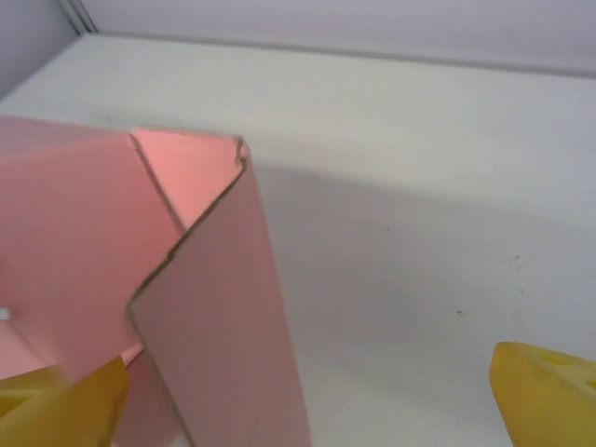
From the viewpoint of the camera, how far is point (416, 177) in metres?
0.37

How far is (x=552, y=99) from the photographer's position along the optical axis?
1.321ft

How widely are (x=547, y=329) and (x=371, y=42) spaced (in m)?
0.42

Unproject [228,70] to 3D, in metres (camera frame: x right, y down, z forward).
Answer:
(-0.105, -0.224, 0.529)

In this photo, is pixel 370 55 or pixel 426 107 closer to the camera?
pixel 426 107

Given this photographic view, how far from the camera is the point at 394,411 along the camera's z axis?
253mm

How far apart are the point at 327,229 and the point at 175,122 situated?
0.27 metres

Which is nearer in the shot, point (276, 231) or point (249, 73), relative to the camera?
point (276, 231)

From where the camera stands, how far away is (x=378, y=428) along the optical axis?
9.76 inches

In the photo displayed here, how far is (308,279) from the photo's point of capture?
32.0 centimetres

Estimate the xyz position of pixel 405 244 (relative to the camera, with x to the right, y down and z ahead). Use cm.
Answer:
(9.4, 1.9, 32.6)

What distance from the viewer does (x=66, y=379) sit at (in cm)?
7.6

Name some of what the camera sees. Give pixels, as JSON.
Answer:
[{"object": "paper box", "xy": [224, 308]}]

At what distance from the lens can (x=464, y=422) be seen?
0.798 feet

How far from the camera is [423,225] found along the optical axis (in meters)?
0.34

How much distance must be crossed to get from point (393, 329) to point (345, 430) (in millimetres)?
81

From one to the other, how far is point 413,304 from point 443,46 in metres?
0.36

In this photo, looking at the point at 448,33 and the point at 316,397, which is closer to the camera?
the point at 316,397
